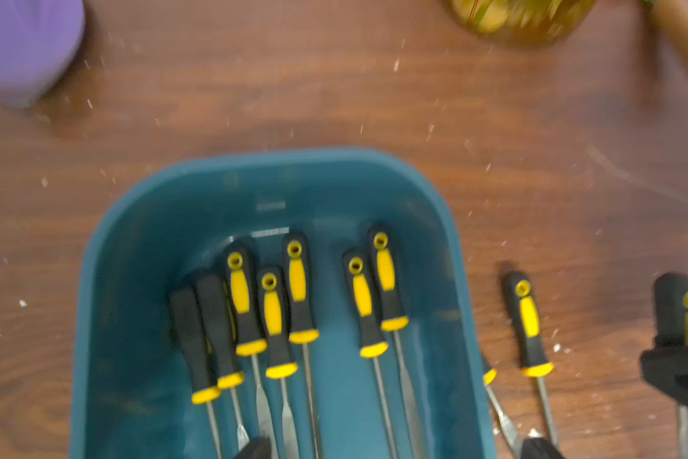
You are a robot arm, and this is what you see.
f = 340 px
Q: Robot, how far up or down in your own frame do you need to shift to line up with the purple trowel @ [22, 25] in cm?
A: up: 10.8cm
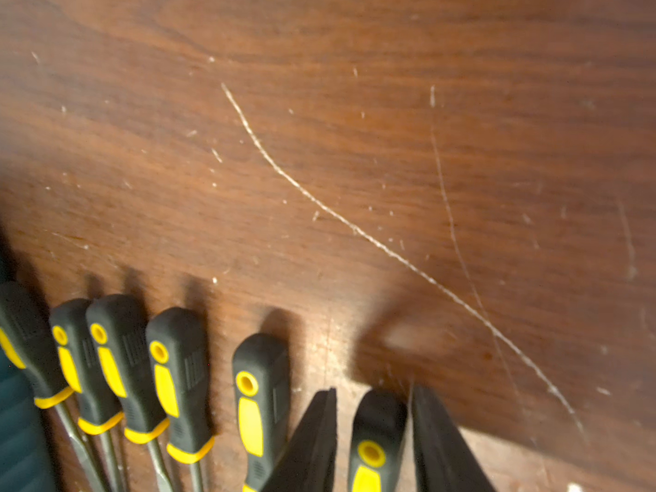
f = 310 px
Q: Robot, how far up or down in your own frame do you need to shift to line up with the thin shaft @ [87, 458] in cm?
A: down: 8.9cm
